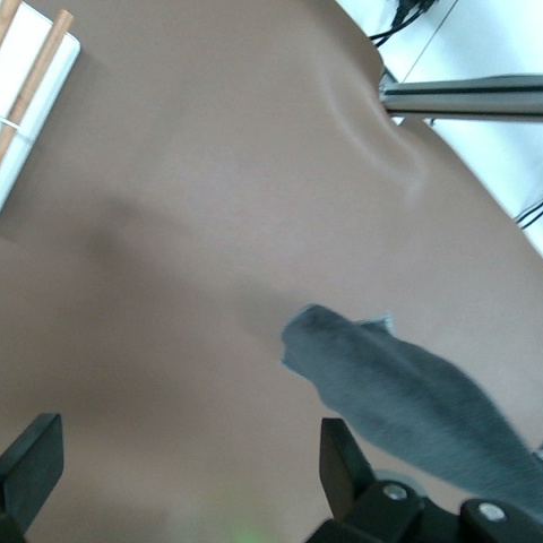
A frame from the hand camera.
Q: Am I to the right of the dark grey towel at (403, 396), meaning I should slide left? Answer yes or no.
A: No.
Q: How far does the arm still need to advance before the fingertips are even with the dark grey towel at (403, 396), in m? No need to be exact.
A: 0.07 meters.
